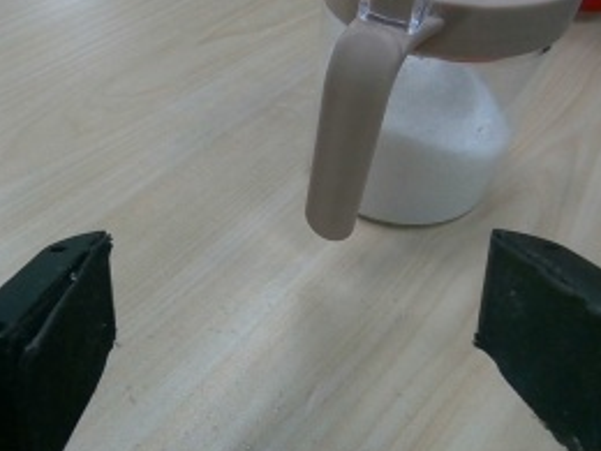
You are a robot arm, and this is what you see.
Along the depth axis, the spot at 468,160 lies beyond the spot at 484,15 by 4.9cm.
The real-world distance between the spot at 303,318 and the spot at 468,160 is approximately 8.1cm.
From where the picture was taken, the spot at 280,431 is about 15.1cm away.
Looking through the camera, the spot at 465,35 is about 14.0cm away.
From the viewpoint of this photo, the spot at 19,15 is 30.3cm away.
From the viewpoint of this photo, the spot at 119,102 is 24.9cm away.
